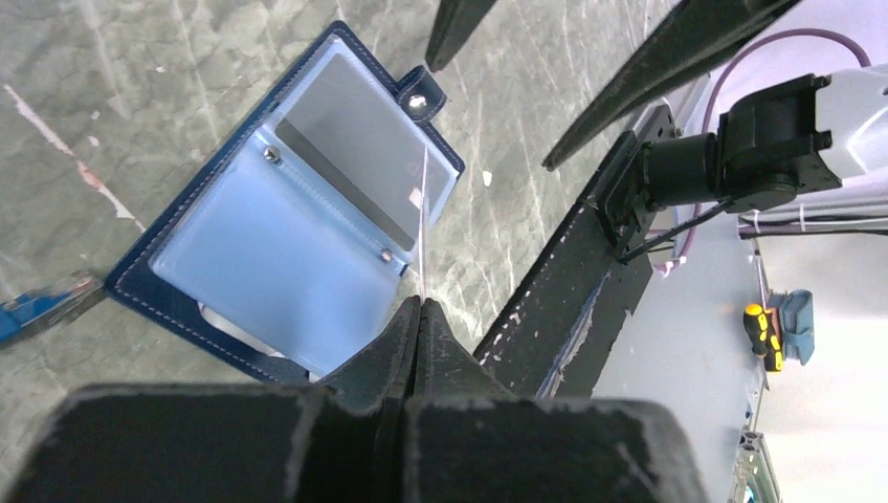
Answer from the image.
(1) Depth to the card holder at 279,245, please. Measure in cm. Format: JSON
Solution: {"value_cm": 18.2}
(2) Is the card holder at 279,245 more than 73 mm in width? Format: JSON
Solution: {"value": true}
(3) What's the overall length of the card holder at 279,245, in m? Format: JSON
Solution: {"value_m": 0.167}
